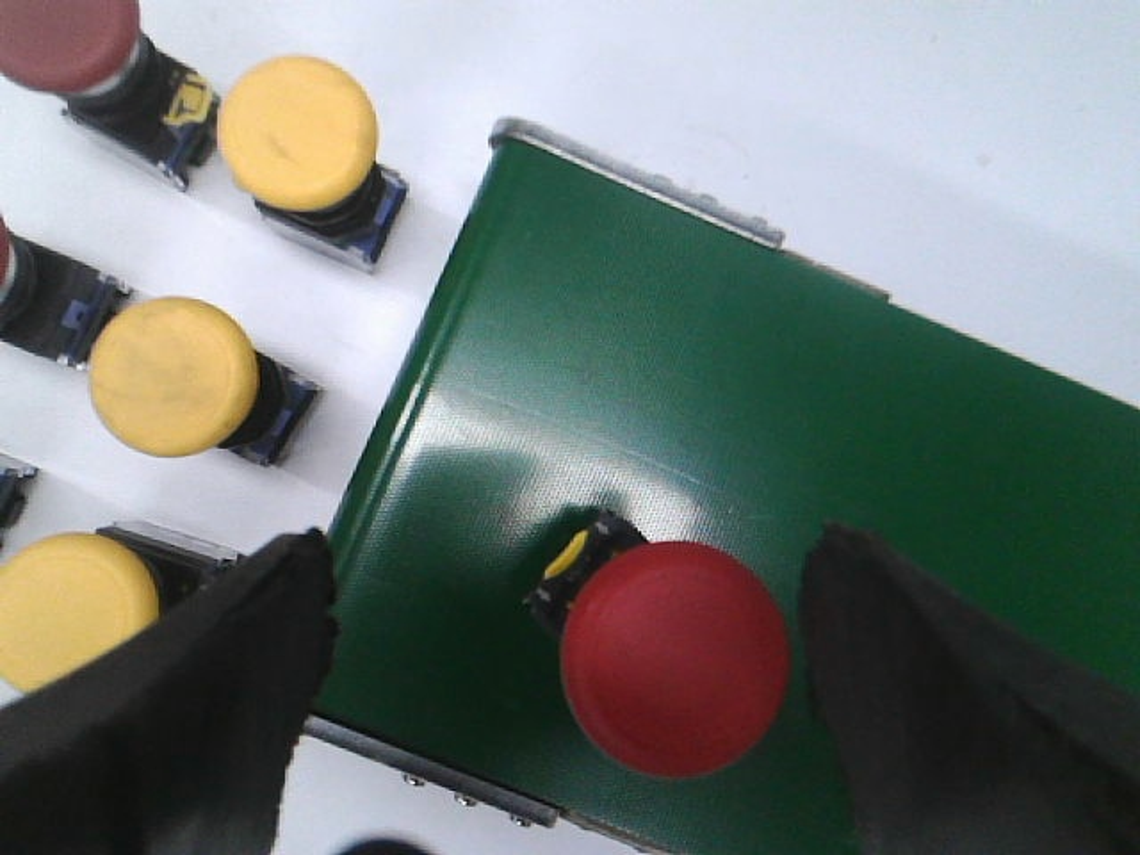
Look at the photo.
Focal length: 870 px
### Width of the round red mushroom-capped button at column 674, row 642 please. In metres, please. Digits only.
0.039

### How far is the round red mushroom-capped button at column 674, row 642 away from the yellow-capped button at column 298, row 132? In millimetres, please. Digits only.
151

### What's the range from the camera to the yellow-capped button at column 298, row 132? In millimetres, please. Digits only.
216

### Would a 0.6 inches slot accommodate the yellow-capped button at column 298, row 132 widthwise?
No.

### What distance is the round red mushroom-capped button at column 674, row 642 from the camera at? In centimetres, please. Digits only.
15.1

